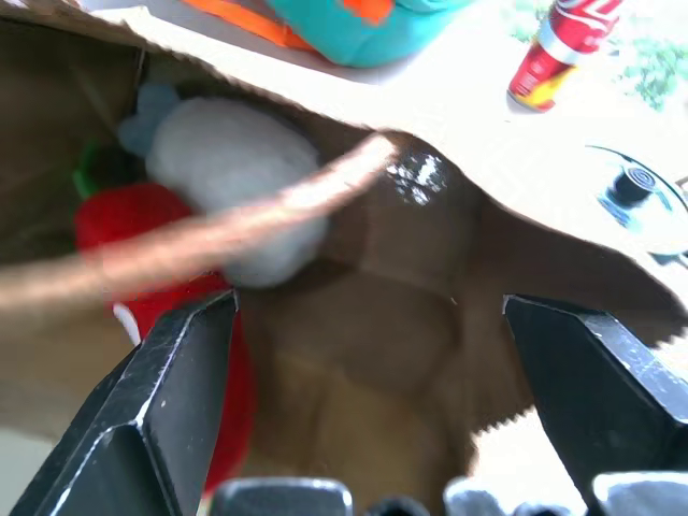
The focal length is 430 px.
Between the pale fuzzy ball at (232, 172) and pixel (633, 206), which is further from where the shot was taken? Pixel (633, 206).
Tell me the distance from the camera to pixel (197, 300). (Unit: centimeters) 8.7 centimeters.
Is pixel (170, 337) less than 13 centimeters from the camera? Yes.
Is pixel (370, 284) or pixel (310, 486) the nearer one? Pixel (310, 486).
Find the distance between pixel (170, 337) and the pale fuzzy ball at (232, 172). (Unit: centimeters) 11.0 centimeters.
